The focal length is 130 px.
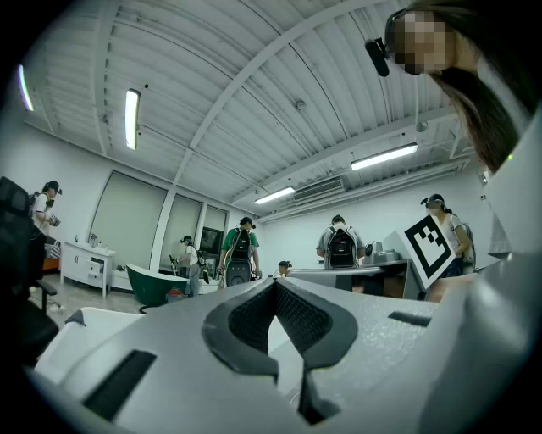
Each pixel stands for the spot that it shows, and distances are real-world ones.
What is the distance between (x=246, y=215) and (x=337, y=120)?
12.158 feet

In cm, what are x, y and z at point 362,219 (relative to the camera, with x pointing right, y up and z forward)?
(224.6, -11.0, 280.0)

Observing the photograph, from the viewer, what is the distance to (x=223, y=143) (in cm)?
196.0

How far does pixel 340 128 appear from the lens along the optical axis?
1582 mm

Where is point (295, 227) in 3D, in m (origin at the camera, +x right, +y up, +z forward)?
(0.756, -0.375, 3.923)

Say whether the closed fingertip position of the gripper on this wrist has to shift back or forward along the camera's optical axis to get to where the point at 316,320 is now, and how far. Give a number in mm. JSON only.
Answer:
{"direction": "back", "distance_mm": 26}

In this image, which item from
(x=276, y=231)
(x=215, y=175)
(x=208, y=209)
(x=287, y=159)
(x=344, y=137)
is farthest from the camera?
(x=276, y=231)

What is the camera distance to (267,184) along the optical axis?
2.855 meters

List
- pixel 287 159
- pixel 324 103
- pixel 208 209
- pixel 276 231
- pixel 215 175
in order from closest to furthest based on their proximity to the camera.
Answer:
pixel 324 103
pixel 287 159
pixel 215 175
pixel 208 209
pixel 276 231

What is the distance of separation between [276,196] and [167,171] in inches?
109.20

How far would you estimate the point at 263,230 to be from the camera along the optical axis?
472.4cm

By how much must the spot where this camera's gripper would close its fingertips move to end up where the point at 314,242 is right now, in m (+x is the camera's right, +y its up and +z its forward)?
(1.189, -0.685, 3.320)

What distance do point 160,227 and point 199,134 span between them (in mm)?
2287

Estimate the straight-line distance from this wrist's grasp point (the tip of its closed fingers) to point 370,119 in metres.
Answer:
2.366

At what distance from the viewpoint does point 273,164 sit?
2460 millimetres

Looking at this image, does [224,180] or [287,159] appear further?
[224,180]

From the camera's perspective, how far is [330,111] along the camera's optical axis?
1355 millimetres

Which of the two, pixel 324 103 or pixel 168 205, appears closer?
pixel 324 103

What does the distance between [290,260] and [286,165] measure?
269.3cm

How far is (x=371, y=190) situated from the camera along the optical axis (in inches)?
95.26

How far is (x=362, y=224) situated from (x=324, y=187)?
1340mm

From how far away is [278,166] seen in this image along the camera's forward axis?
2524 millimetres

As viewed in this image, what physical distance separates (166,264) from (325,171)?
4251 millimetres

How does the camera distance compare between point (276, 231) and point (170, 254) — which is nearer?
point (170, 254)

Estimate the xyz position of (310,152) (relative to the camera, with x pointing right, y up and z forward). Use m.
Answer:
(0.695, 1.141, 2.111)

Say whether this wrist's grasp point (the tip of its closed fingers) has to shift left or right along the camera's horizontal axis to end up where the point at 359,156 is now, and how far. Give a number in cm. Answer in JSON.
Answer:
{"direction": "right", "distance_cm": 166.0}

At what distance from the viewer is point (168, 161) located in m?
2.224
